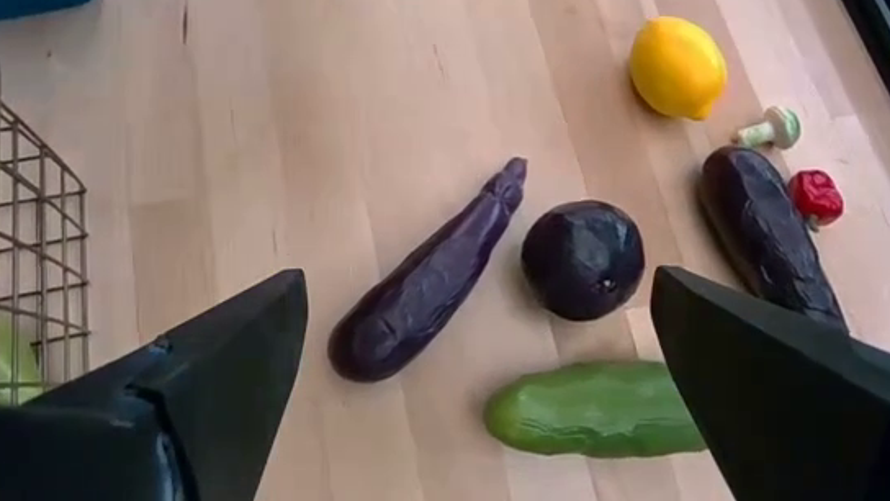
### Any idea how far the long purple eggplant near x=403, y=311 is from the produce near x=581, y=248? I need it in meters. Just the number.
0.101

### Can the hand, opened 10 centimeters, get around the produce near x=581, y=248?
yes

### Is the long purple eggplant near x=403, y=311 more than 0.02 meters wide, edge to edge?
yes

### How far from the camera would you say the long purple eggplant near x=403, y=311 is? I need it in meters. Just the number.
0.282

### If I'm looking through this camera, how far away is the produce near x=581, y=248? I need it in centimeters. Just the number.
28.1

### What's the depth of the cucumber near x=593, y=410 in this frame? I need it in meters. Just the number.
0.269

